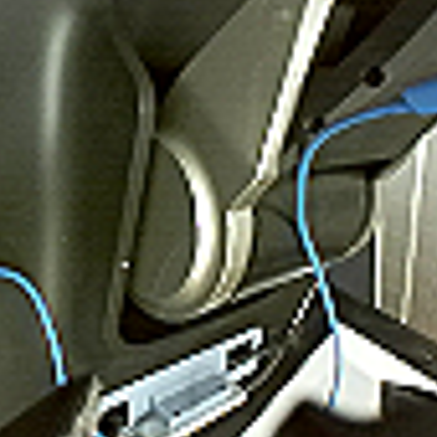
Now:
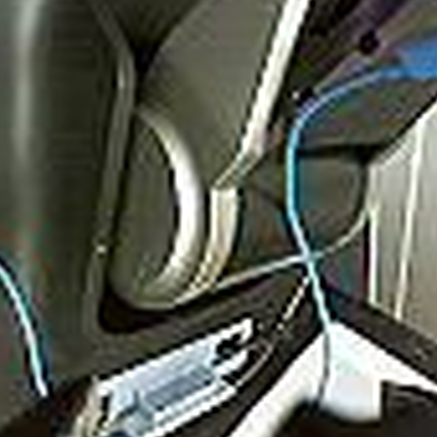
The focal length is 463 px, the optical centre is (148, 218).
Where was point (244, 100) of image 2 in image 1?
[259, 128]
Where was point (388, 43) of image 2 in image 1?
[393, 76]
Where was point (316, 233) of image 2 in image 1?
[325, 246]
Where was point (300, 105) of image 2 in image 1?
[311, 134]
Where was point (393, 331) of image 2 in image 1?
[402, 336]
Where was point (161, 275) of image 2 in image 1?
[183, 287]
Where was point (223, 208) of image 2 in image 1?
[239, 227]
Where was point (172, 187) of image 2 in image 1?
[192, 207]
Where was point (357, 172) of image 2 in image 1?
[363, 187]
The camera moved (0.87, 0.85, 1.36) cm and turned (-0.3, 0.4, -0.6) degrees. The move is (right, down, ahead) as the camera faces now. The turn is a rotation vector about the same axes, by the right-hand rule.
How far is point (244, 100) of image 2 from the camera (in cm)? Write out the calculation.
Same point in image 1: (259, 128)
Lens distortion: small
Without the rotation = (259, 128) rotated by (0.3, -0.4, 0.6) degrees = (257, 127)
Disparity in y = 127 - 100 = 27 px
Pixels from centre = 127 - 218 = -91 px
Depth = (focal length * move down - pixels from centre * move ahead) / disparity = (463 * 0.85 - (-91) * 1.36) / 27 = (393.55 - (-123.76)) / 27 = 517.31 / 27 = 19.2 cm
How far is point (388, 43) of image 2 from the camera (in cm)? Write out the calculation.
Same point in image 1: (393, 76)
Lens distortion: small
Without the rotation = (393, 76) rotated by (0.3, -0.4, 0.6) degrees = (391, 76)
Disparity in y = 76 - 43 = 33 px
Pixels from centre = 76 - 218 = -142 px
Depth = (focal length * move down - pixels from centre * move ahead) / disparity = (463 * 0.85 - (-142) * 1.36) / 33 = (393.55 - (-193.12)) / 33 = 586.67 / 33 = 17.8 cm
